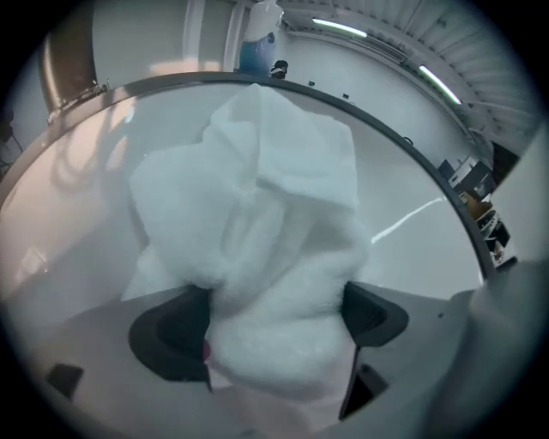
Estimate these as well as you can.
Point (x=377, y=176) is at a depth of 0.796 m.
